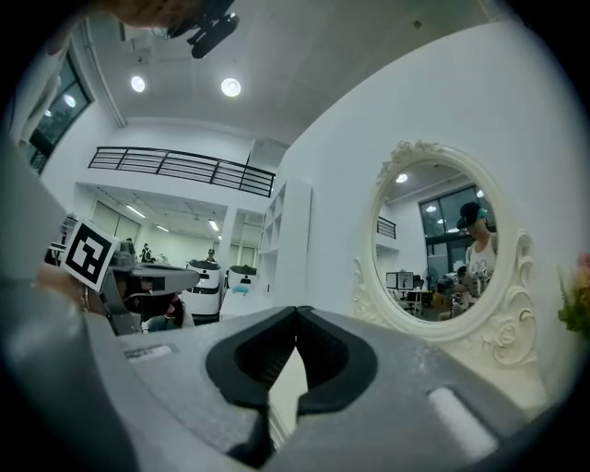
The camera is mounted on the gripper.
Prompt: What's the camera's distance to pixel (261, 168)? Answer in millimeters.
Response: 3993

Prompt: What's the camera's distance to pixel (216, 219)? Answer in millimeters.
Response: 3990

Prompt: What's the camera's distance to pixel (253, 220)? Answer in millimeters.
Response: 3908

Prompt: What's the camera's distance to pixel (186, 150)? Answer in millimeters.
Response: 3037

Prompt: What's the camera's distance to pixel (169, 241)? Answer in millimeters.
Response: 4116

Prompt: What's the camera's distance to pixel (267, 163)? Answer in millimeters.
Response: 4156

